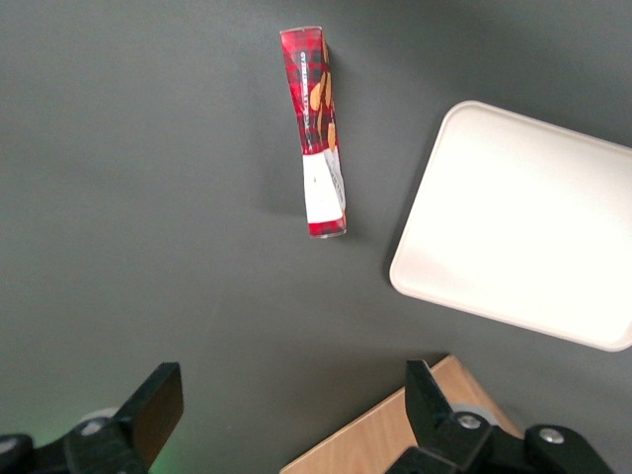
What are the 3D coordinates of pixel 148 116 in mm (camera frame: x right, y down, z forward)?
(-220, -163, 492)

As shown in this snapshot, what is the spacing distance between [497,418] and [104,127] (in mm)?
666

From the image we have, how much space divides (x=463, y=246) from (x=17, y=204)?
2.045 ft

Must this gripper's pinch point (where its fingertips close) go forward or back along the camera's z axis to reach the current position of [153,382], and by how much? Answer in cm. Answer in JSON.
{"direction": "back", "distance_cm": 3.3}

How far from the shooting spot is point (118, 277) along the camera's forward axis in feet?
1.836

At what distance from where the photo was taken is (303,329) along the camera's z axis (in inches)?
22.53

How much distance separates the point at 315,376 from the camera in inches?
23.42

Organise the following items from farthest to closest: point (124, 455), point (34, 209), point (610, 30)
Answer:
point (34, 209)
point (610, 30)
point (124, 455)

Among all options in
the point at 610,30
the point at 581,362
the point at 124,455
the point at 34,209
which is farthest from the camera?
the point at 581,362

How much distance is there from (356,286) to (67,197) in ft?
1.387

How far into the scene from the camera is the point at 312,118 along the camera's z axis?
385 mm

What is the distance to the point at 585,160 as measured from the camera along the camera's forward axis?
1.591 feet

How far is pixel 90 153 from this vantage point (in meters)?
0.509

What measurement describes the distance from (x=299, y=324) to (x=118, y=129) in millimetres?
363

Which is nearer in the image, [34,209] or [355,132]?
[355,132]

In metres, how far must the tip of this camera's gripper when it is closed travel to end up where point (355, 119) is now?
0.387

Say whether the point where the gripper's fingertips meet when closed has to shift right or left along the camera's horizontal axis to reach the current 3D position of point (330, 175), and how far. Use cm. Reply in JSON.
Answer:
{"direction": "right", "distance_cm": 2.4}

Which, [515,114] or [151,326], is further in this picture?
[151,326]

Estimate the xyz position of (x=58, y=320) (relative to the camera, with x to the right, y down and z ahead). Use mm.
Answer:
(-399, 120, 584)

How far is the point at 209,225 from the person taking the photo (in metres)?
0.532

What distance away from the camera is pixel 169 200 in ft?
1.717

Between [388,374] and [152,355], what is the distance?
1.208ft

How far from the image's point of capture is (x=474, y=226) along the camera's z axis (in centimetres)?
51.5

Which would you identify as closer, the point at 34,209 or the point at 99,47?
the point at 99,47

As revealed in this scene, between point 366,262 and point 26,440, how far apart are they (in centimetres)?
46.3

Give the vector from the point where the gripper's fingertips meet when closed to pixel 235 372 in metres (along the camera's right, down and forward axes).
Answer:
(-0.118, 0.152, 0.435)

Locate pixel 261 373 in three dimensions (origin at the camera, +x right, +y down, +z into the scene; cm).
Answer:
(-9.0, 20.6, 59.7)
